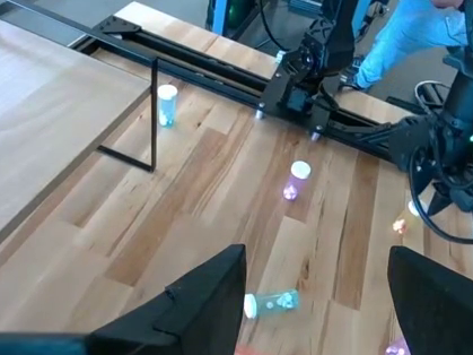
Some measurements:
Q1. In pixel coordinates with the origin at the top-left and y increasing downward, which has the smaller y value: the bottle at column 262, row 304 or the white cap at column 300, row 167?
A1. the white cap

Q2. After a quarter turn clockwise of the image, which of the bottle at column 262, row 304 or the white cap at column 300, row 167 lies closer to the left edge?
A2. the bottle

